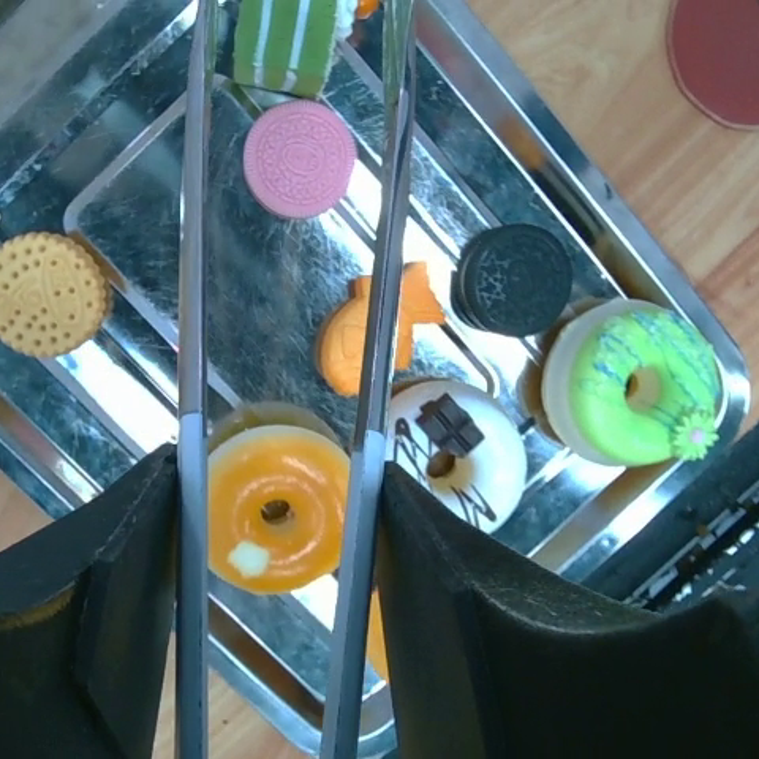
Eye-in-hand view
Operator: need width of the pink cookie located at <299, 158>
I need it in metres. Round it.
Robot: 0.05 metres
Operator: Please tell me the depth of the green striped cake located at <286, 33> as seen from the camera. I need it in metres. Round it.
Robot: 0.24 metres
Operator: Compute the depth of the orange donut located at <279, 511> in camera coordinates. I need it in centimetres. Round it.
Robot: 27 centimetres
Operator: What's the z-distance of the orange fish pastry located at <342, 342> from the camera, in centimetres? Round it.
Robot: 27 centimetres
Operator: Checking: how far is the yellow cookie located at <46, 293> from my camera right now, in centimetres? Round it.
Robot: 26 centimetres
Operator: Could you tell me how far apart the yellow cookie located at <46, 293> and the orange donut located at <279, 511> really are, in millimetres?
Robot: 125 millimetres
